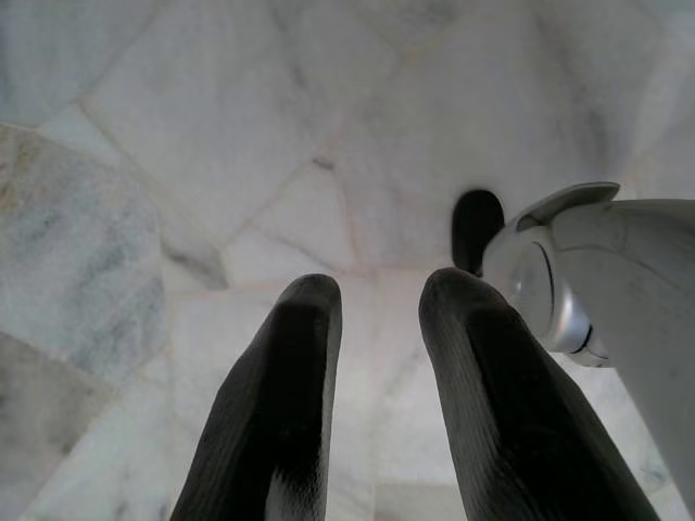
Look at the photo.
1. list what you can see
Two dark gripper fingers, a stone tile floor, a light grey and silver part, and a dark rounded object next to it.
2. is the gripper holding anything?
No, it's empty.
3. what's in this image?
A wrist or gripper camera looks down past two dark gripper fingers at a pale, marbled stone floor, with a light grey and silver mechanical-looking part on the right.
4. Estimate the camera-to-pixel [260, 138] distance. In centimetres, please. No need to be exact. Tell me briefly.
I'd say 66 centimetres.
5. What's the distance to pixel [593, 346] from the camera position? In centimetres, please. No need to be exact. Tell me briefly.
25 centimetres or so.
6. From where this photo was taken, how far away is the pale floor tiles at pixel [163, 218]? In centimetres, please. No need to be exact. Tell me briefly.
About 69 centimetres from the camera.
